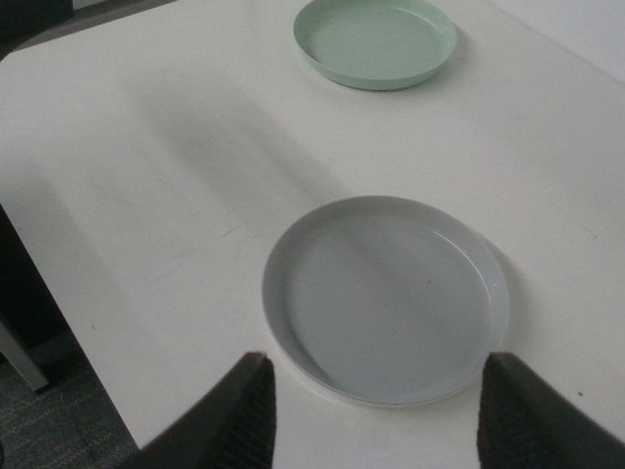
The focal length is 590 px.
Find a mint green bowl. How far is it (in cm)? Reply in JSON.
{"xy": [375, 43], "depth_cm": 65.7}
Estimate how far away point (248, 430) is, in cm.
9.1
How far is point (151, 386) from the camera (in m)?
0.416
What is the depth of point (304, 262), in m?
0.478
